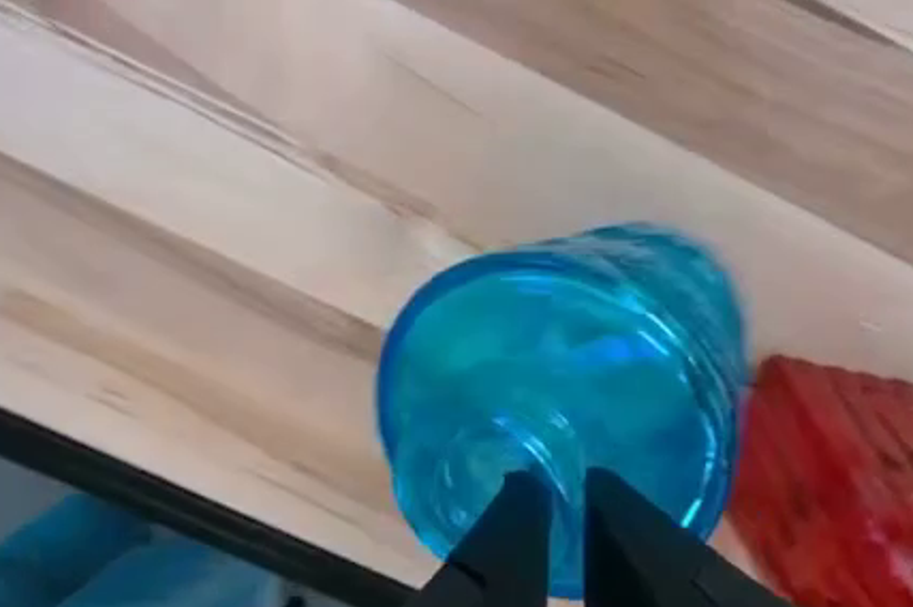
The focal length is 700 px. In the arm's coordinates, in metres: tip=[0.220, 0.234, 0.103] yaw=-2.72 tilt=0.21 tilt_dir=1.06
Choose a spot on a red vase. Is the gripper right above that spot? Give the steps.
Red vase: pixel (869, 501)
Spot straight below the gripper: (597, 274)
Offset right in the picture ≈ 0.069 m
Offset up in the picture ≈ -0.033 m
Picture right, in the arm's axes = (cos(yaw), sin(yaw)) = (cos(-2.72), sin(-2.72)) = (-0.912, -0.409)
Picture up, in the arm's axes = (-sin(yaw), cos(yaw)) = (0.409, -0.912)
Move = offset right * picture right + offset up * picture up = 0.069 * (-0.912, -0.409) + (-0.033) * (0.409, -0.912) = (-0.076, 0.002) m
Goal = tip + move = (0.220, 0.234) + (-0.076, 0.002) = (0.144, 0.236) m
Length of the move = sqrt((-0.076)^2 + 0.002^2) = 0.076 m
Lined up (within 0.02 m)? 0.076 >= 0.02, so no
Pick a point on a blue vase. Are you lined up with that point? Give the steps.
Blue vase: pixel (569, 415)
Spot straight below the gripper: (597, 274)
Offset right in the picture ≈ 0.000 m
Offset up in the picture ≈ 0.010 m (as if seen from straight overhead; perspective puts the point's pixel below the landing spot)
Picture right, in the arm's axes = (cos(yaw), sin(yaw)) = (cos(-2.72), sin(-2.72)) = (-0.912, -0.409)
Picture up, in the arm's axes = (-sin(yaw), cos(yaw)) = (0.409, -0.912)
Move = offset right * picture right + offset up * picture up = 0.000 * (-0.912, -0.409) + 0.010 * (0.409, -0.912) = (0.004, -0.009) m
Goal = tip + move = (0.220, 0.234) + (0.004, -0.009) = (0.224, 0.225) m
Length of the move = sqrt(0.004^2 + (-0.009)^2) = 0.010 m
Lined up (within 0.02 m)? 0.010 < 0.02, so yes
